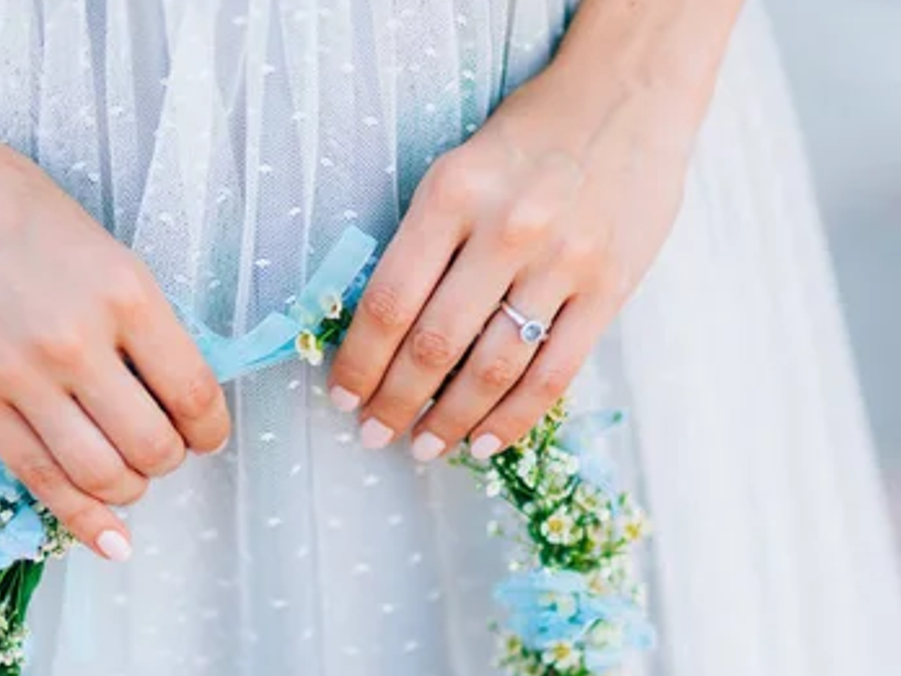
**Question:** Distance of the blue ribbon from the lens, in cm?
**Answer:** 76.9 centimeters

